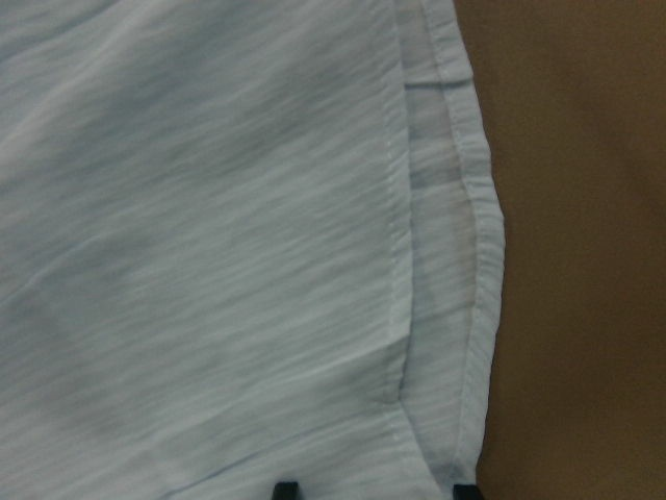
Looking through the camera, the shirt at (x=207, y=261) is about 0.153 m away.
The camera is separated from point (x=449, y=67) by 0.149 m.
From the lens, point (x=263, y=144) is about 0.152 m away.
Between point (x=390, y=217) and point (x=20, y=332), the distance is 0.124 m.
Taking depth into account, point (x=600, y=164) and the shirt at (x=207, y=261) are 0.127 m apart.
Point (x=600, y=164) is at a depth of 0.150 m.
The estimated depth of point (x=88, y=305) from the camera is 0.155 m.
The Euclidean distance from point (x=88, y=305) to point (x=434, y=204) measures 0.115 m.
